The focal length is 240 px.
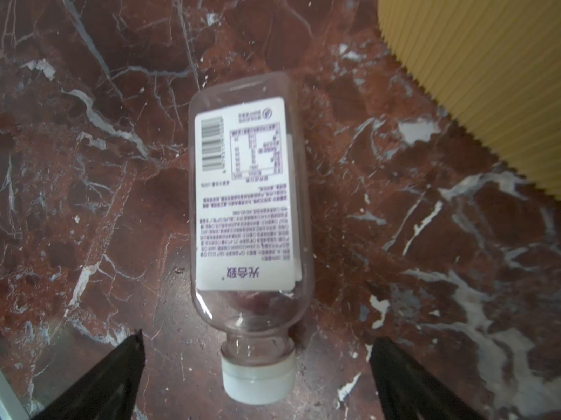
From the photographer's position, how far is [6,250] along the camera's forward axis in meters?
0.199

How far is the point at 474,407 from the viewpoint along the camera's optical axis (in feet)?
0.438

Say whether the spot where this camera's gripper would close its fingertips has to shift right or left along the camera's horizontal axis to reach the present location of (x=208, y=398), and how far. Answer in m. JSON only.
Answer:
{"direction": "left", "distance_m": 0.037}

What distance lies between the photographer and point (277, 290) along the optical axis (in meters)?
0.114

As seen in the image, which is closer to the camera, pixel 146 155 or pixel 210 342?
pixel 210 342

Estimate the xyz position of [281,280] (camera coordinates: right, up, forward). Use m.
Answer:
(0.000, -0.032, 0.114)

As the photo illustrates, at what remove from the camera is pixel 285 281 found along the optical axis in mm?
114

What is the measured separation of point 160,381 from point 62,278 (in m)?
0.121

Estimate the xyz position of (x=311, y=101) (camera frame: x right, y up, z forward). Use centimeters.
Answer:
(2.0, 6.9, 16.5)

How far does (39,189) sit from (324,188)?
259 mm

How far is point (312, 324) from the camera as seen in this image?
0.150 meters

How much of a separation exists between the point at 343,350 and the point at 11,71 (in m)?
0.402

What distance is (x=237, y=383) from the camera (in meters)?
0.112

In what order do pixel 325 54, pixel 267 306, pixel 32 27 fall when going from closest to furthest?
pixel 267 306 < pixel 325 54 < pixel 32 27

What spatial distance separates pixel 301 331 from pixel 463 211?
0.112 meters

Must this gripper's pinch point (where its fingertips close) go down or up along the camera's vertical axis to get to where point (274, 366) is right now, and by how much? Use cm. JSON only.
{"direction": "down", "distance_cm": 1.9}

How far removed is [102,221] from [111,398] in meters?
0.158

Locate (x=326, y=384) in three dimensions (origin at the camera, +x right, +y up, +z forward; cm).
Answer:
(2.6, -9.8, 14.5)

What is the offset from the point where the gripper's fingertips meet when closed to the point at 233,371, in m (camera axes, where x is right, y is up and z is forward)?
(-0.012, -0.023, 0.020)

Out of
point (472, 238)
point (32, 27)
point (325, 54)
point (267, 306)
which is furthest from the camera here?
point (32, 27)

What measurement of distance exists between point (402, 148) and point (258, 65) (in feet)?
0.370

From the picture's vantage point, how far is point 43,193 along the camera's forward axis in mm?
198

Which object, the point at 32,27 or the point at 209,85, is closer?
the point at 209,85

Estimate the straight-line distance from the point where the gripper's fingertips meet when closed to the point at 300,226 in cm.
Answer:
5.4

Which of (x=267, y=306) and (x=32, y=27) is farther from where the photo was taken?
(x=32, y=27)

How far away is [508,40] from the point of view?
0.095 meters

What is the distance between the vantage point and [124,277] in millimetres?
175
